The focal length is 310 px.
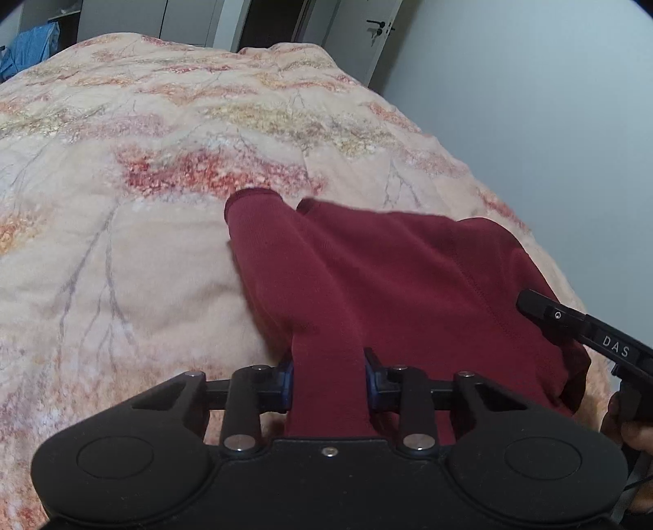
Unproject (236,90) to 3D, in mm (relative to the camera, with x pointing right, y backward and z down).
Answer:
(-203, -547, -413)

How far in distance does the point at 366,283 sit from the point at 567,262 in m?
1.392

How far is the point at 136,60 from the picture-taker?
0.722m

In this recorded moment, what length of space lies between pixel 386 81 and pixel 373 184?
241.3cm

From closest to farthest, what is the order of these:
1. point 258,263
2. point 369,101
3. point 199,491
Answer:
point 199,491, point 258,263, point 369,101

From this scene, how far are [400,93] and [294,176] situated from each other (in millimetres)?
2267

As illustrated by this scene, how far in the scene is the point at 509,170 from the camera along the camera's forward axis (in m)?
1.340

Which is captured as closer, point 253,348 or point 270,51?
point 253,348

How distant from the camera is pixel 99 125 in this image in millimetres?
321

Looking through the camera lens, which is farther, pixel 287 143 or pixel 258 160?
pixel 287 143

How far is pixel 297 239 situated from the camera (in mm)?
183

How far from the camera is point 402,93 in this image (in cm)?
202.2

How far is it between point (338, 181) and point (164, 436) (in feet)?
1.164

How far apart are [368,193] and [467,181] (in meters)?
0.243

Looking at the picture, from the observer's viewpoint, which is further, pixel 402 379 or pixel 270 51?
pixel 270 51

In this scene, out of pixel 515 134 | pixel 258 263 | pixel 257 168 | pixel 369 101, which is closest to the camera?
pixel 258 263

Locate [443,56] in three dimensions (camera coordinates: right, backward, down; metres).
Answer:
(0.783, -1.589, -1.558)

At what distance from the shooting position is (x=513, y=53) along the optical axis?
111.7 centimetres

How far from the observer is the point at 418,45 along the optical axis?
1.761m

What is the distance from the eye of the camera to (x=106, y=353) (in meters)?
0.148

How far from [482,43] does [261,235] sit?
6.738ft

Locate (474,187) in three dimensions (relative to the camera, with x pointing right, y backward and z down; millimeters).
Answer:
(256, -487, -167)

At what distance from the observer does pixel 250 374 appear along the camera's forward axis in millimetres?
100
